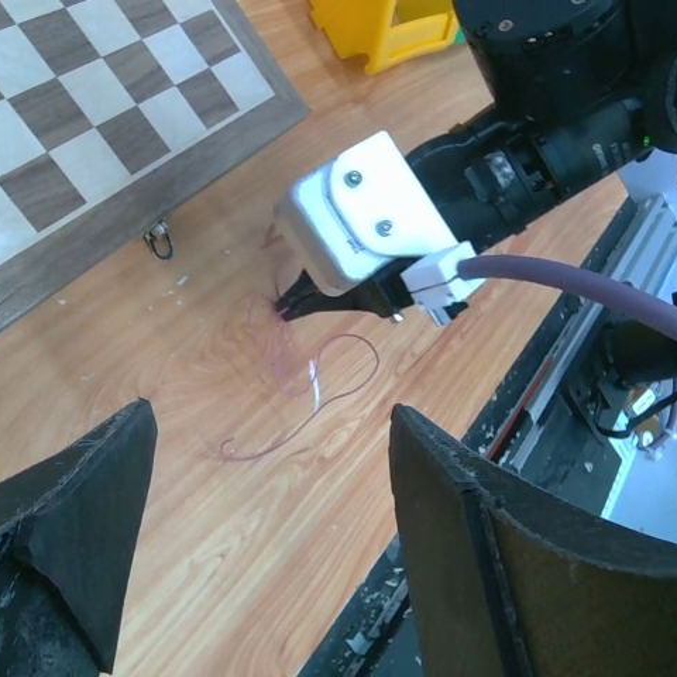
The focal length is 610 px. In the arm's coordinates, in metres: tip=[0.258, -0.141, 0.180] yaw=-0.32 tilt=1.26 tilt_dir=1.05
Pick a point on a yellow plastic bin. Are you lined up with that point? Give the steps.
Yellow plastic bin: at (385, 28)
Going straight down, the gripper lands at: (77, 473)
Error right in the picture ≈ 0.166 m
Error up in the picture ≈ 0.311 m
Picture right, in the arm's axes = (cos(yaw), sin(yaw)) = (cos(-0.32), sin(-0.32)) = (0.949, -0.315)
Picture up, in the arm's axes = (-sin(yaw), cos(yaw)) = (0.315, 0.949)
Move = error right · picture right + error up · picture up = 0.166 · (0.949, -0.315) + 0.311 · (0.315, 0.949) = (0.255, 0.243) m
Target = tip + move = (0.258, -0.141) + (0.255, 0.243) = (0.513, 0.102) m
Length of the move = √(0.255² + 0.243²) = 0.352 m
Lined up (within 0.02 m)? 0.352 ≥ 0.02, so no
